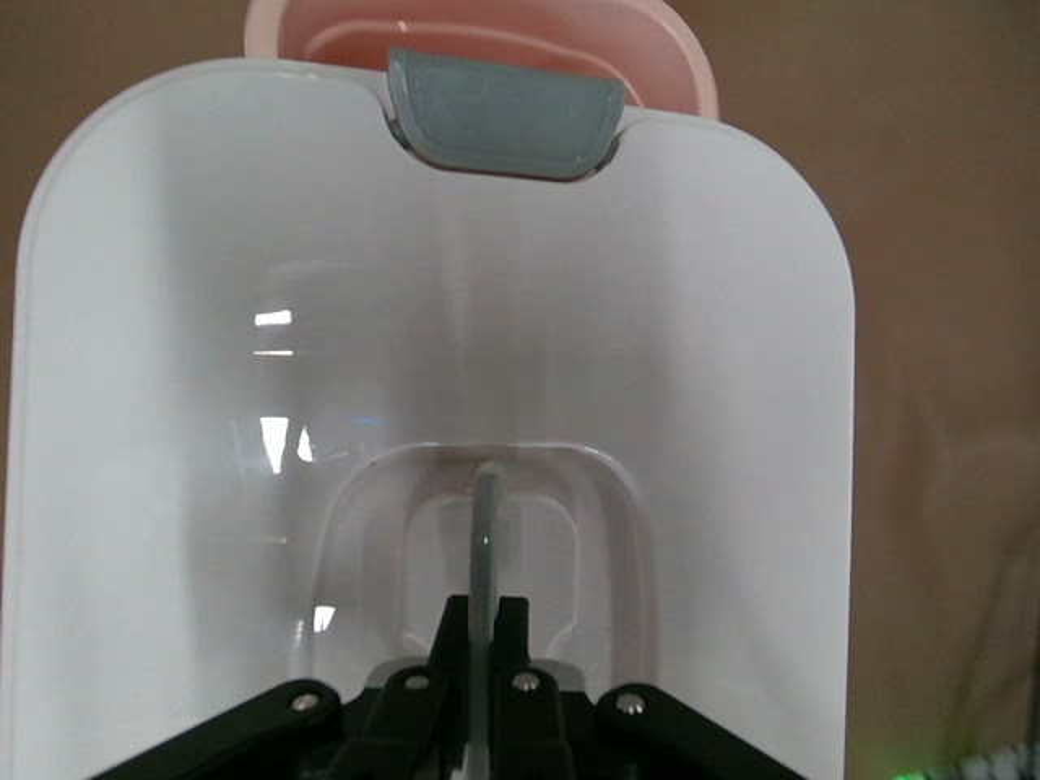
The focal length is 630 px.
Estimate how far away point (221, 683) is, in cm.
17.9
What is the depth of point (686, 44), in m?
0.332
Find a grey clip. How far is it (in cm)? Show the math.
Pixel: (472, 114)
Endpoints: (393, 104), (613, 135)
Apparent span = √((613 - 393)² + (135 - 104)²) = 222 px
Actual span ≈ 6.1 cm
Depth = focal length × actual span / apparent span = 630 × 6.1 / 222 = 17.3 cm
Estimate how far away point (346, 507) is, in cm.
19.4
